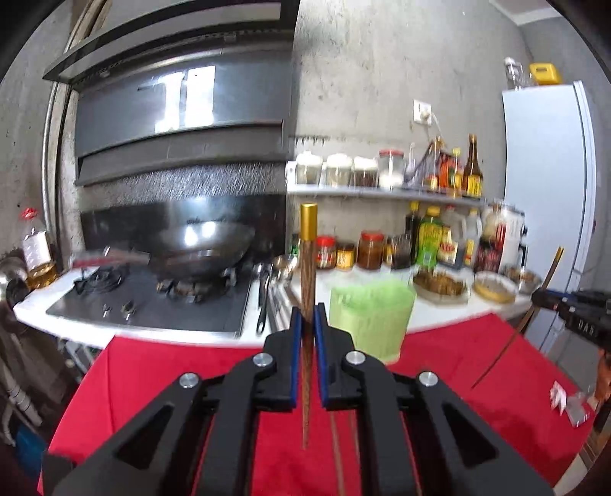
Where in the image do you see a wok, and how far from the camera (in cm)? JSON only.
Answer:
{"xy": [202, 247], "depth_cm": 70.9}

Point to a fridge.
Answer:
(549, 171)

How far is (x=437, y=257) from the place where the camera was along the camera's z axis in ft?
2.846

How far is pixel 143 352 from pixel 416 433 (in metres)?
0.509

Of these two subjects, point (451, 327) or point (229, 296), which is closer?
point (451, 327)

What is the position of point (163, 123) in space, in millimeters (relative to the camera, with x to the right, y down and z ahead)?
(-471, -446, 588)

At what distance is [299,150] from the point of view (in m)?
0.738

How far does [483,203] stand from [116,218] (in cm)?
148.3

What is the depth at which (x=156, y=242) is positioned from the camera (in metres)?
0.639

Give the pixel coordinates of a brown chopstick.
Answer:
(307, 274)

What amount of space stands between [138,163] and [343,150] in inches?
29.12

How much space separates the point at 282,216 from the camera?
31.79 inches

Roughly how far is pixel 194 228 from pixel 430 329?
765 millimetres

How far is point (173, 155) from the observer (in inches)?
25.70

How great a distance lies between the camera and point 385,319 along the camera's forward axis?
0.353 m

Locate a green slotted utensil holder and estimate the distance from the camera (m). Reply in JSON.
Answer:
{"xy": [370, 321], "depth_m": 0.345}

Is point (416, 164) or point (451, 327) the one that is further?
point (416, 164)

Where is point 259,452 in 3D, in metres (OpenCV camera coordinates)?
(-0.059, 0.258, 0.227)

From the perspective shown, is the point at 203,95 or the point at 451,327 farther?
the point at 203,95

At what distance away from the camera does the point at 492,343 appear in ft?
1.306

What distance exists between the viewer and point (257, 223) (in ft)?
2.643

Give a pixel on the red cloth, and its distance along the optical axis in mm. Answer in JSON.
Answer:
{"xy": [149, 372], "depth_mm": 329}
